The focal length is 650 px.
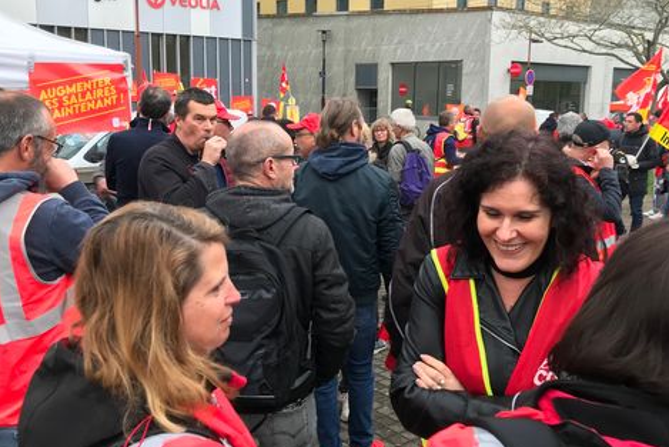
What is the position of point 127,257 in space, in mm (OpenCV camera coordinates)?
(-464, 77, 1464)

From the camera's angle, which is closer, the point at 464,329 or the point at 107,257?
the point at 107,257

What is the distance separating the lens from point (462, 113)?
14779 millimetres

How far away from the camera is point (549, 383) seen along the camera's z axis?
1.17m

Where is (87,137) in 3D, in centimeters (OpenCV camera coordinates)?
(-404, -140, 1067)

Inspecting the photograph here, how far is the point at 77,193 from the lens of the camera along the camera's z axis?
9.07ft

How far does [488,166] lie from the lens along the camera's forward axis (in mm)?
2064

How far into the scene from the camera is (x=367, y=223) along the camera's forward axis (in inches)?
148

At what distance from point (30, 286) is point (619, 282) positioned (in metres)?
1.94

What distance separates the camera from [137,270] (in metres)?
1.46

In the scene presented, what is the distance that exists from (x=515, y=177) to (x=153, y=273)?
114cm

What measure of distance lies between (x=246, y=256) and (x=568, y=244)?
118cm

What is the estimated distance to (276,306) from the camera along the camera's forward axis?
2.51m

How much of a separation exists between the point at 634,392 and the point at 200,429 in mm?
841

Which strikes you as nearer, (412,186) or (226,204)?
(226,204)

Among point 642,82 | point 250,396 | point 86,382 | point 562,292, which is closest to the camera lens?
point 86,382

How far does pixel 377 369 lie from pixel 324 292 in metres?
2.69

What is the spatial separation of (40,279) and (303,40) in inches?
1382

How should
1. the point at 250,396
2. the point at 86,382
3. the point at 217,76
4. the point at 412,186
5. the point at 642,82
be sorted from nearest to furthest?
the point at 86,382 < the point at 250,396 < the point at 412,186 < the point at 642,82 < the point at 217,76

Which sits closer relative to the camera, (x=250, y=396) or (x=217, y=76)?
(x=250, y=396)

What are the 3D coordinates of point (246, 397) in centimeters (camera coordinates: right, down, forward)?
(-34, 67, 250)

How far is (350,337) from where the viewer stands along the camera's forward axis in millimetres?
2863

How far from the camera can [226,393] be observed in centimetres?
173
